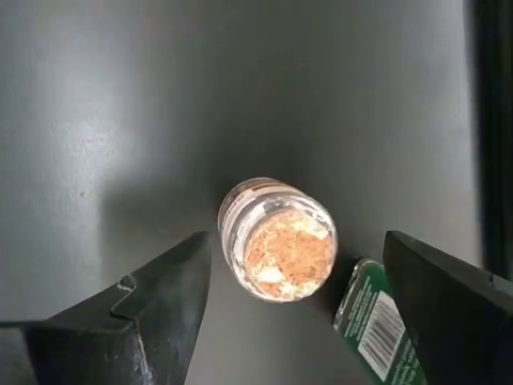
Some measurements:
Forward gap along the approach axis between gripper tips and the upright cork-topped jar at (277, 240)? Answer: Approximately 7 mm.
